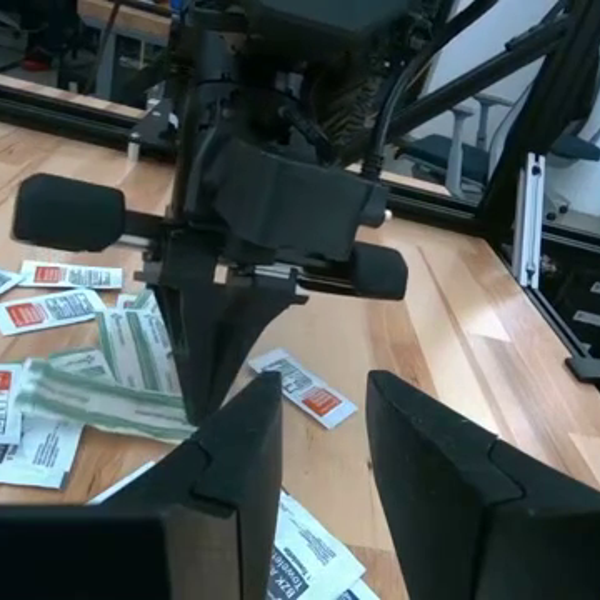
Question: How far in front of the tool tip does the green-striped packet located at (125,410) sit along the approach axis, ignoring sideways offset?
Answer: 13.9 cm.

Question: How much should the hand move in the plane normal to the approach direction to point right at the green-striped packet located at (125,410)?
Answer: 8.7 cm left; 8.6 cm down.

